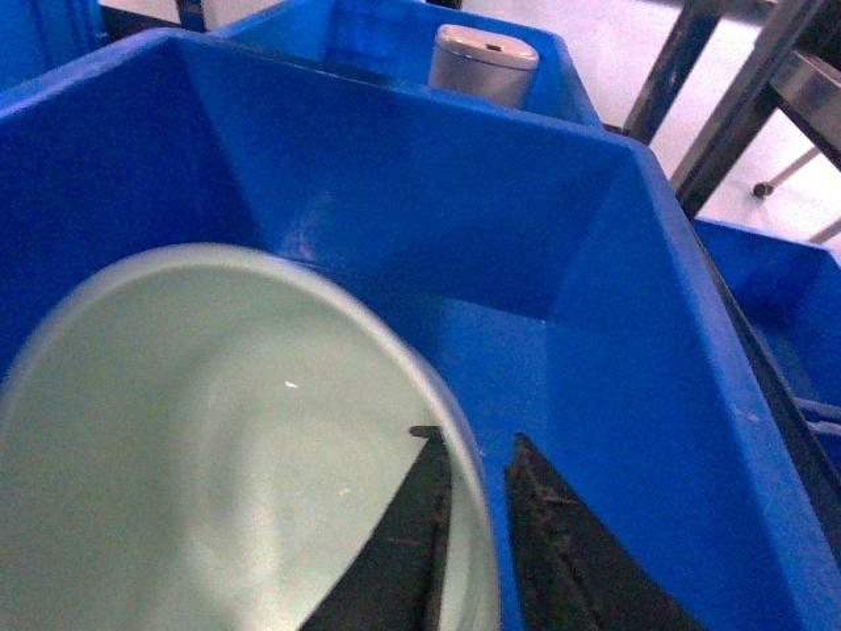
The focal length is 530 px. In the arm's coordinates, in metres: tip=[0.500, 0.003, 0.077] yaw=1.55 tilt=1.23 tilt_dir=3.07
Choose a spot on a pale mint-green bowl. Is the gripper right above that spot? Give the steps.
Pale mint-green bowl: at (208, 410)
Where the gripper would land: (474, 445)
Error right in the image ≈ -0.061 m
Error up in the image ≈ 0.023 m
Image right, in the arm's axes = (cos(yaw), sin(yaw)) = (cos(1.55), sin(1.55)) = (0.021, 1.000)
Image up, in the arm's axes = (-sin(yaw), cos(yaw)) = (-1.000, 0.021)
Move = error right * image right + error up * image up = -0.061 * (0.021, 1.000) + 0.023 * (-1.000, 0.021) = (-0.024, -0.061) m
New position = tip + move = (0.500, 0.003) + (-0.024, -0.061) = (0.476, -0.058) m
Length of the move = sqrt((-0.024)^2 + (-0.061)^2) = 0.066 m
Lined up (within 0.02 m)? 0.066 >= 0.02, so no
